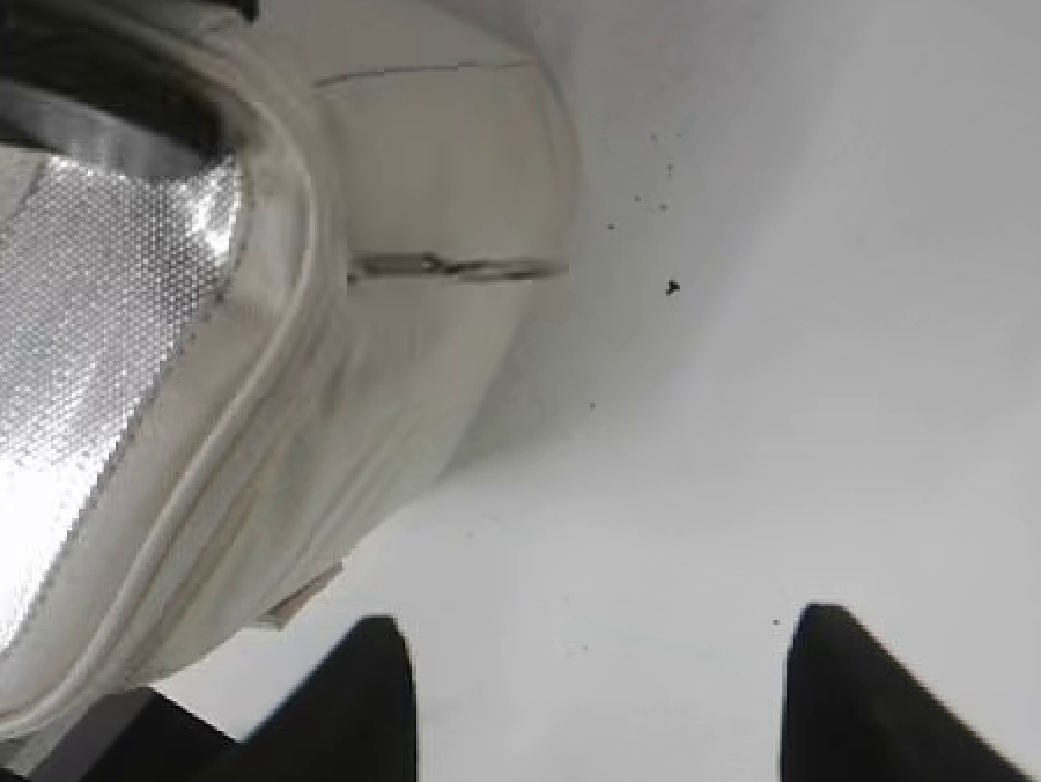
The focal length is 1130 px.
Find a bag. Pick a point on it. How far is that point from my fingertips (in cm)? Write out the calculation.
Where the fingertips would meet: at (600, 705), depth ≈ 12.1 cm
Bag: at (207, 267), depth ≈ 16.5 cm
Forward = object depth − fingertip depth = 16.5 − 12.1 = 4.4 cm
Right of the fingertips ≈ -5.7 cm
Down from the fingertips ≈ -5.4 cm
Straight-line distance = √(forward² + right² + down²) = √(4.4² + (-5.7)² + (-5.4)²) = 9.0 cm
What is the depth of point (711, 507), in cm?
27.5
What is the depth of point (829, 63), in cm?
24.0
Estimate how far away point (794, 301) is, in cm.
25.5
